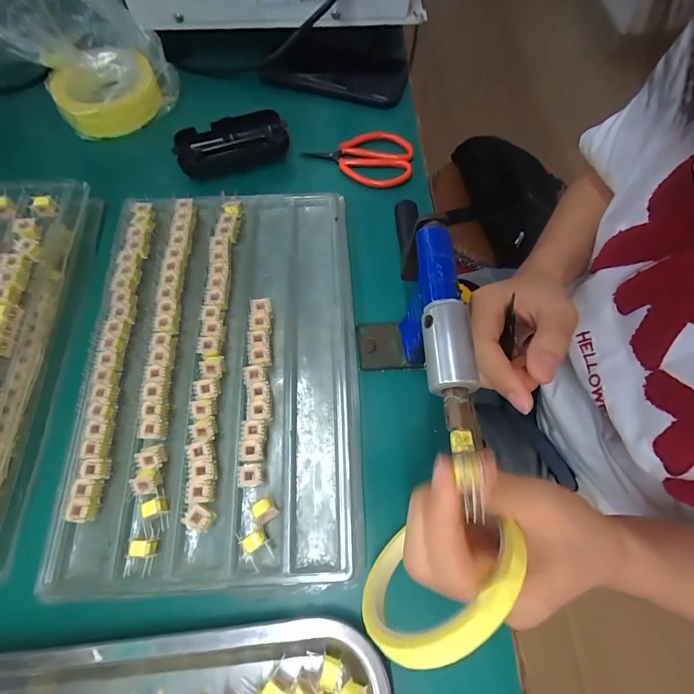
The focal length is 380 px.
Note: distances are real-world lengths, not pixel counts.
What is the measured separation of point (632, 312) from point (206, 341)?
0.329 m

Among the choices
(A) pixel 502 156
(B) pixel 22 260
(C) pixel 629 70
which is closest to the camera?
(B) pixel 22 260

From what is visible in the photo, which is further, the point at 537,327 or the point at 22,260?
the point at 22,260

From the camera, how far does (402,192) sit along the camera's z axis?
389 millimetres

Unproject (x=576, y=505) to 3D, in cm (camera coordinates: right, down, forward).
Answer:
(12.2, 8.4, 20.2)

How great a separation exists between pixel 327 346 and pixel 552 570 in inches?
8.26

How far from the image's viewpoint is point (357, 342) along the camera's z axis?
0.320m

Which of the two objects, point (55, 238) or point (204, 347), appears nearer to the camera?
point (204, 347)

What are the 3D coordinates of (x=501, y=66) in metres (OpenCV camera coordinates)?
(0.412, -0.748, 1.011)

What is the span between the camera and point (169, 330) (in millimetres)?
301

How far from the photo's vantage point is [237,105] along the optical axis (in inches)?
17.84

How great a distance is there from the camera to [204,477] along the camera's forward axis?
25.9 cm

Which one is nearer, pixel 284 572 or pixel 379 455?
pixel 284 572

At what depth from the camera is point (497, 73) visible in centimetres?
101.7

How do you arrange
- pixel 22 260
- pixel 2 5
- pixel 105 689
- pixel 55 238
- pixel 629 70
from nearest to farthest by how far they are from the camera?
pixel 105 689, pixel 22 260, pixel 55 238, pixel 2 5, pixel 629 70

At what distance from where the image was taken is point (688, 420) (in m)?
0.250

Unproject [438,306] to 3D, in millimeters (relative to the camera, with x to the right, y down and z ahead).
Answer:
(47, -21, 196)

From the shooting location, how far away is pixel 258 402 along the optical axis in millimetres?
277

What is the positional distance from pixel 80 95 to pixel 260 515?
46.6 centimetres

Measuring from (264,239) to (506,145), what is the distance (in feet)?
1.957

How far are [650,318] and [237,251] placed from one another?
33.6cm

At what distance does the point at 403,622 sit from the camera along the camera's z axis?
26.0cm

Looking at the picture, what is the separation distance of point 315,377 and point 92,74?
39.0 cm
